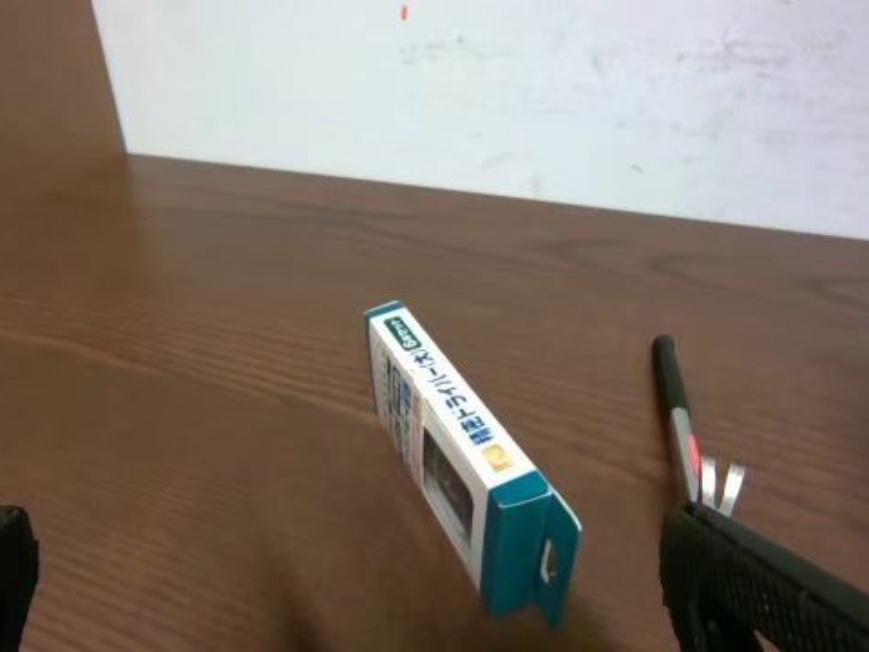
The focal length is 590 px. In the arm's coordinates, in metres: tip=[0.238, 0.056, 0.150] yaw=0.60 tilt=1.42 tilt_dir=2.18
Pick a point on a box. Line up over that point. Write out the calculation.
Box: at (504, 515)
Spot straight below the gripper: below the image
Offset right in the image ≈ 0.047 m
Offset up in the image ≈ 0.073 m
Image right, in the arm's axes = (cos(yaw), sin(yaw)) = (cos(0.60), sin(0.60)) = (0.825, 0.565)
Image up, in the arm's axes = (-sin(yaw), cos(yaw)) = (-0.565, 0.825)
Move = offset right × image right + offset up × image up = 0.047 × (0.825, 0.565) + 0.073 × (-0.565, 0.825) = (-0.002, 0.087) m
Goal = tip + move = (0.238, 0.056) + (-0.002, 0.087) = (0.236, 0.143) m
Length of the move = √((-0.002)² + 0.087²) = 0.087 m
Lined up before moving (within 0.02 m)? 0.087 ≥ 0.02, so no
